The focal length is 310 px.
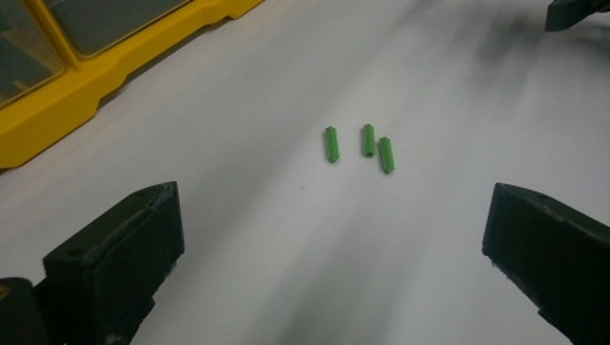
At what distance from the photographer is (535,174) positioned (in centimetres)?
20.6

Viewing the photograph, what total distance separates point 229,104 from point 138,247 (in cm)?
16.0

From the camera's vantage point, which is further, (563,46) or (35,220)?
(563,46)

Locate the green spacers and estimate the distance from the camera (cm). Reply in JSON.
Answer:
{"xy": [369, 141], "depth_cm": 20.2}

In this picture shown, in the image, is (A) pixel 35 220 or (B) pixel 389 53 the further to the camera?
(B) pixel 389 53

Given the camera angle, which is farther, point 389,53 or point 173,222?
point 389,53

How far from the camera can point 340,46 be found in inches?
10.46

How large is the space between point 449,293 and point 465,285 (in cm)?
1.1

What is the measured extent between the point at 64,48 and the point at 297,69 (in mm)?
147

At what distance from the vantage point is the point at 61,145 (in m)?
0.182

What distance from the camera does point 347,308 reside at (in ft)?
0.483

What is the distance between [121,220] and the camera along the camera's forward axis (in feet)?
0.221

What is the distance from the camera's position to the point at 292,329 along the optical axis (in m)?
0.140

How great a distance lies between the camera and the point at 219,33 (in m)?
0.259

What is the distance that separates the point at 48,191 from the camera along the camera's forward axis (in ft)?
0.542

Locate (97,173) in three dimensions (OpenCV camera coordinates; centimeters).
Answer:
(-11.6, 0.1, 17.4)

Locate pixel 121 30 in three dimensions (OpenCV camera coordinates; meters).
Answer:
(-0.116, -0.090, 0.197)

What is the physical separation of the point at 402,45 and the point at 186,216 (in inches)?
9.08
